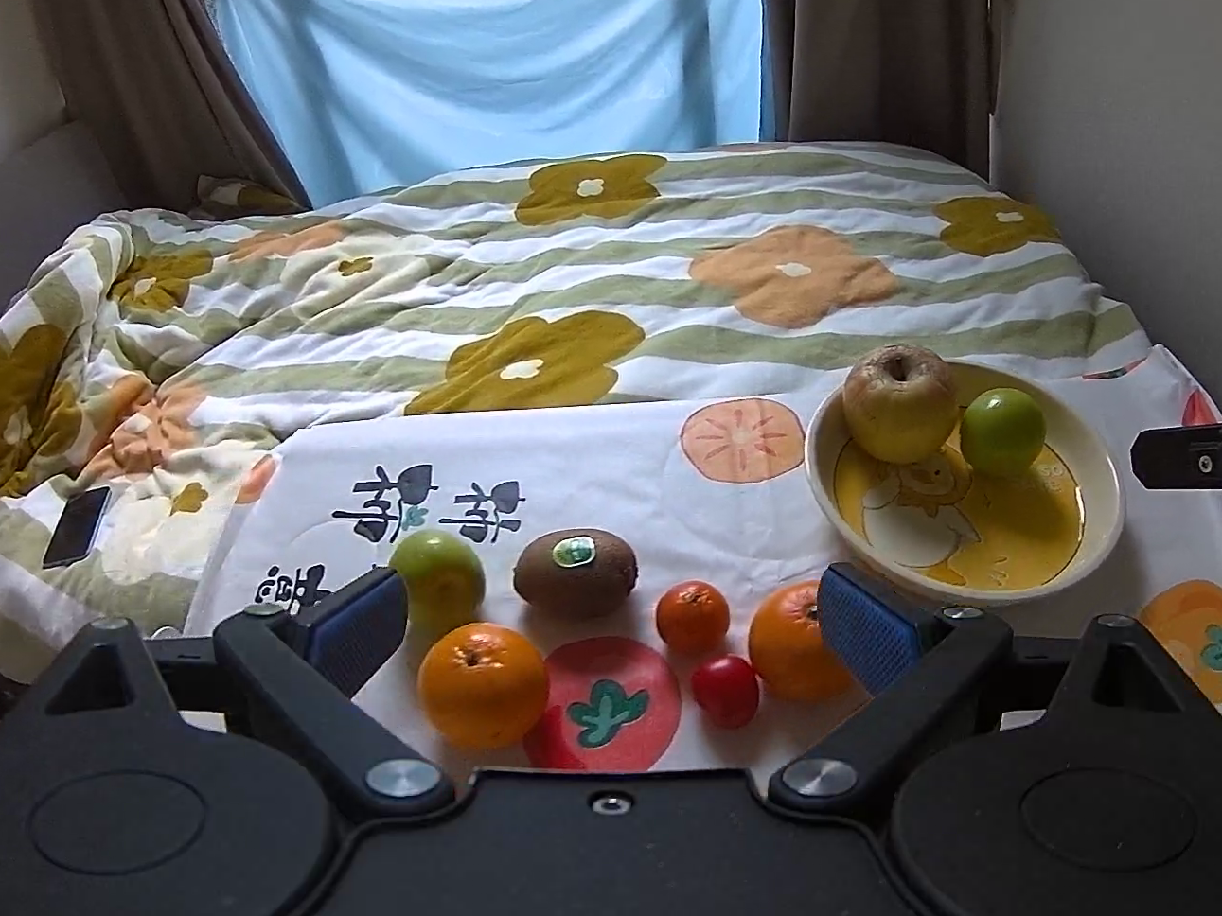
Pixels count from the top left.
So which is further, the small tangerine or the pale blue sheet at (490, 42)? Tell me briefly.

The pale blue sheet sits farther back.

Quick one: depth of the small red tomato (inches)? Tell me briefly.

11.8 in or so.

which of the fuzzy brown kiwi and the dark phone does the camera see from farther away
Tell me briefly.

It's the dark phone.

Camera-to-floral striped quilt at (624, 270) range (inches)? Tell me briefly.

Roughly 39.7 in from the viewpoint.

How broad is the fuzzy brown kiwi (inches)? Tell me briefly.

Best guess: 2.5 in.

